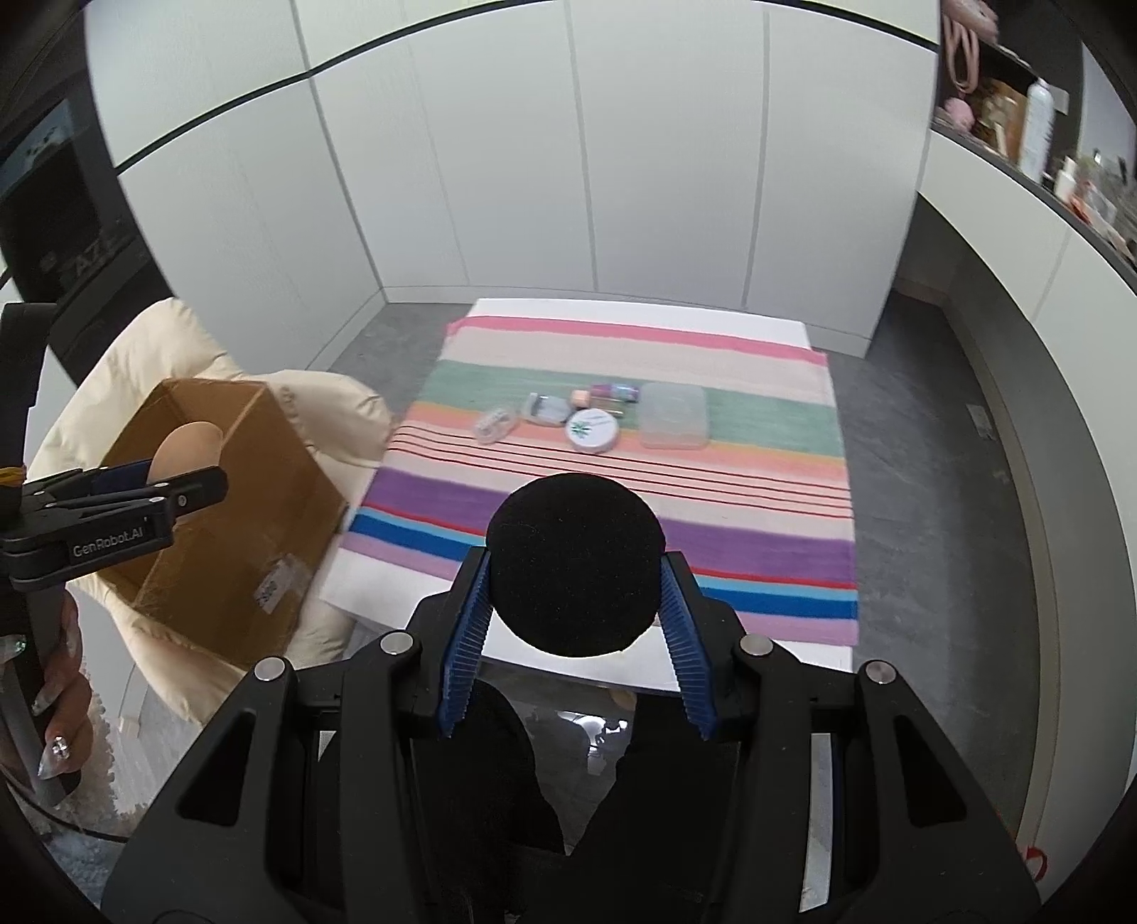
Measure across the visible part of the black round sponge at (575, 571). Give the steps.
Actual size ≈ 5.1 cm
Edges: (575, 473), (575, 656)
Size in the image = 656 - 473 = 183 px
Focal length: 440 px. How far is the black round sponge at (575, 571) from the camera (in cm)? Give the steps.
Depth = focal length · actual size / size in the image = 440 · 5.1 / 183 = 12.3 cm
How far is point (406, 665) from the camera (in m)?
0.069
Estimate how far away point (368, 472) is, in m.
0.566
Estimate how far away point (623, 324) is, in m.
0.630
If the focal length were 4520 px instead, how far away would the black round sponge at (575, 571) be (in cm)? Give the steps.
Depth = focal length · actual size / size in the image = 4520 · 5.1 / 183 = 126.0 cm
